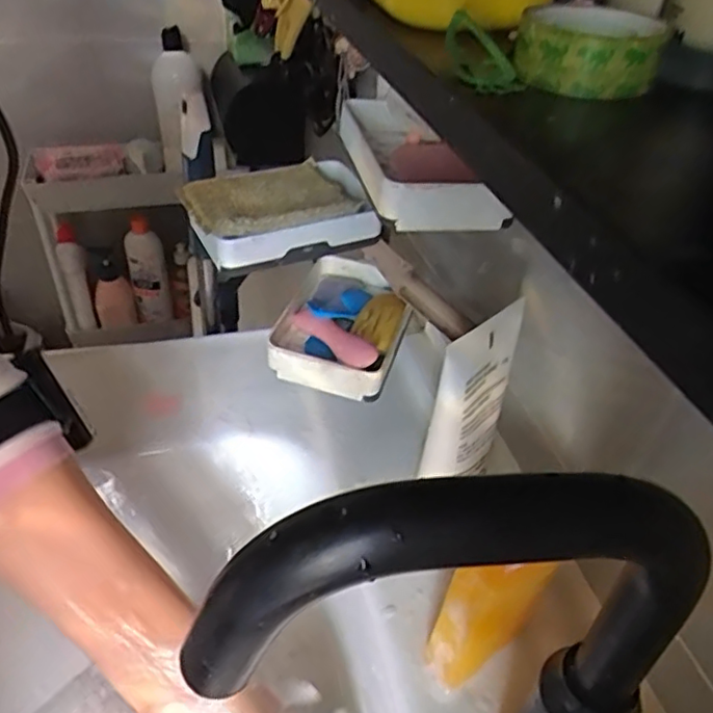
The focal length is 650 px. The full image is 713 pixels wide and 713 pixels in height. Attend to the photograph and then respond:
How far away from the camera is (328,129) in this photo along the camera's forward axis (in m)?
0.744

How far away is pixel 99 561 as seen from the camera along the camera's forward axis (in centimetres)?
35.0

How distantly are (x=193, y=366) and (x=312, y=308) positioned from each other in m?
0.134

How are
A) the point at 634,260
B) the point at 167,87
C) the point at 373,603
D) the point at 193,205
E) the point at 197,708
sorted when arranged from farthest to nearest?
1. the point at 167,87
2. the point at 193,205
3. the point at 373,603
4. the point at 197,708
5. the point at 634,260

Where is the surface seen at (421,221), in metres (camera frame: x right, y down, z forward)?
(0.036, -0.075, 0.364)

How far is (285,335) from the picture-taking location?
1.606 ft

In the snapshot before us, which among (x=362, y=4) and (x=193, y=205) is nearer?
(x=362, y=4)

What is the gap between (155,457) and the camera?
1.663 feet

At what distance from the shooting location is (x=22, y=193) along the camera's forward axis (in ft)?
3.462

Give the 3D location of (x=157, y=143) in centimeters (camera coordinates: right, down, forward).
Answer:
(-32.9, -35.1, 108.1)

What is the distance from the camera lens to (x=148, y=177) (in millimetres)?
1070

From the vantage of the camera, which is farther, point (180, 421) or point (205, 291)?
point (205, 291)

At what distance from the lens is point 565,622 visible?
0.375 metres

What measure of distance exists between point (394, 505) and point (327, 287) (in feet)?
1.233

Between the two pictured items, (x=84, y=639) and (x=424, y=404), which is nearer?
(x=84, y=639)

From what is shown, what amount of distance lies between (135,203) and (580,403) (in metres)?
0.900

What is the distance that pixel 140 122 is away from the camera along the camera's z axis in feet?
3.599

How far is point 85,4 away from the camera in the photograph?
108.2 centimetres

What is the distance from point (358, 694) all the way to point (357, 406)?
0.678 ft

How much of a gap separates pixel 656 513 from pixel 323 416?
35.8 cm

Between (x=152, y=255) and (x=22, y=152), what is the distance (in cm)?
26.1

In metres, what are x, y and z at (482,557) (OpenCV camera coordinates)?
(0.033, 0.053, 0.171)

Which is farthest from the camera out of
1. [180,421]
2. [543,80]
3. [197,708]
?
[180,421]
